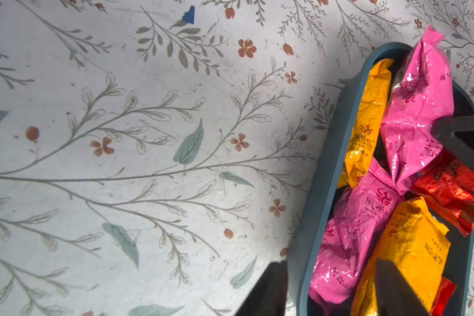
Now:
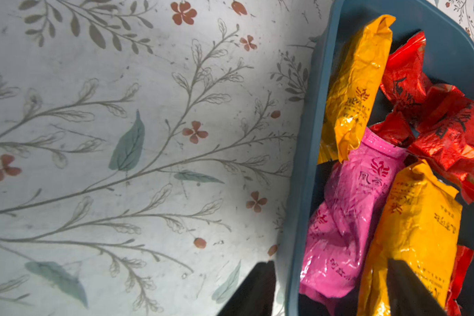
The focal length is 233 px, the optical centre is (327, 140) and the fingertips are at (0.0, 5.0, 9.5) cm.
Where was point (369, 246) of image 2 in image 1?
[367, 262]
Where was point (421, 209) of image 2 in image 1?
[415, 237]
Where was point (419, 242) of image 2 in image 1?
[409, 265]
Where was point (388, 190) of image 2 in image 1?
[389, 217]
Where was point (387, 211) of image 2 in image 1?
[385, 234]
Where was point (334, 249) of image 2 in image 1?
[337, 259]
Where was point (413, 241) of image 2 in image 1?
[404, 263]
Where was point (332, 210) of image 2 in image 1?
[339, 226]
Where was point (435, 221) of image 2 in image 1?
[425, 250]
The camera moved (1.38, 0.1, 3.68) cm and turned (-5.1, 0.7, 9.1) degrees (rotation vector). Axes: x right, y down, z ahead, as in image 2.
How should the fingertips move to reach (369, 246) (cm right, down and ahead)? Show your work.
In image 1: (367, 262)
Lens distortion: small, but non-square pixels can throw off triangulation
Depth ≈ 16.1 cm
Right of the camera ≈ 2.9 cm
Down from the camera ≈ 6.9 cm
Offset = (right, down, depth) − fingertips = (2.9, 6.9, 16.1) − (0.0, 5.0, 9.5) = (2.9, 1.9, 6.6) cm
Would the fingertips close on that exact spot? no
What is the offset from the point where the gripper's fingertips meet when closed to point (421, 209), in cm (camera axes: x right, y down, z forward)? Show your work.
In image 1: (415, 237)
Lens distortion: small, but non-square pixels can throw off triangulation
Depth ≈ 15.1 cm
Right of the camera ≈ 6.1 cm
Down from the camera ≈ 4.2 cm
Offset = (right, down, depth) − fingertips = (6.1, 4.2, 15.1) − (0.0, 5.0, 9.5) = (6.1, -0.8, 5.6) cm
Would the fingertips close on that exact spot? no
